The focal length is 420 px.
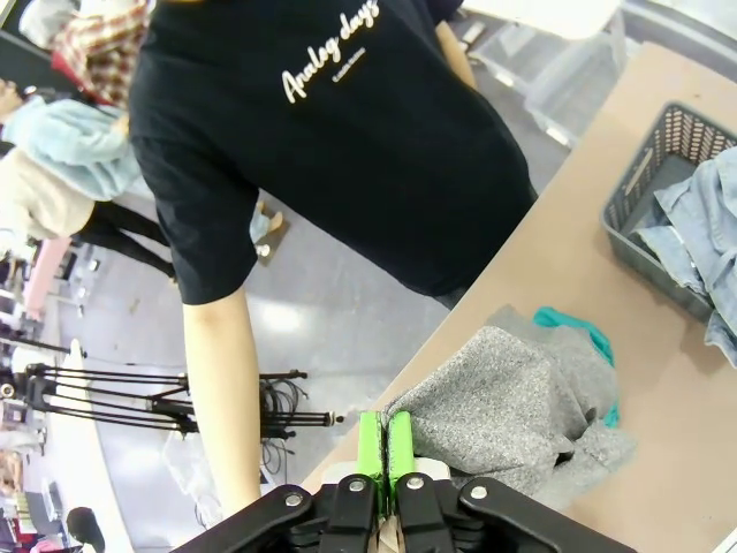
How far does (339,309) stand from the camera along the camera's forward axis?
75.98 inches

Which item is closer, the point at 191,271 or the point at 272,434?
the point at 191,271

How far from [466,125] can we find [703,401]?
1.678ft

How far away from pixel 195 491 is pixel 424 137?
2.297 metres

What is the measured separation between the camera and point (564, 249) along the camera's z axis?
58.8 cm

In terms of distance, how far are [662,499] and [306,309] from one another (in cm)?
177.8

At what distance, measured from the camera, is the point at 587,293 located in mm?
554

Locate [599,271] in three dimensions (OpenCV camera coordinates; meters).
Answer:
(0.342, -0.009, 0.551)

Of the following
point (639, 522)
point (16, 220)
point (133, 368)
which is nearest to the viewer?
point (639, 522)

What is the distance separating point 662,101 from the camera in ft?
1.724

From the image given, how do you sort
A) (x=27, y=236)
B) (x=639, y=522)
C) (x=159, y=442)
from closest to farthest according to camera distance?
(x=639, y=522) < (x=159, y=442) < (x=27, y=236)

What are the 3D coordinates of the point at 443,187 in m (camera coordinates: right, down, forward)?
(0.108, -0.125, 0.569)

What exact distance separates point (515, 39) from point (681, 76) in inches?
54.46

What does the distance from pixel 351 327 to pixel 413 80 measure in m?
1.490

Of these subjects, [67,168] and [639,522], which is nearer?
[639,522]

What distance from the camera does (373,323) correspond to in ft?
5.943

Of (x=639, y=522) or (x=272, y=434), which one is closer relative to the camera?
(x=639, y=522)

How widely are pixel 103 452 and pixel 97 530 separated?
36.1cm

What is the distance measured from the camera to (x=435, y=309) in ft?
5.431

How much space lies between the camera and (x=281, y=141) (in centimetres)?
42.3

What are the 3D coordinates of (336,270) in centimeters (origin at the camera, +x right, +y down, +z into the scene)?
(-14.2, -3.3, 198.8)

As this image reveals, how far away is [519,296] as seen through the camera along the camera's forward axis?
0.613 metres

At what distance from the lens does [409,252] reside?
64.5cm
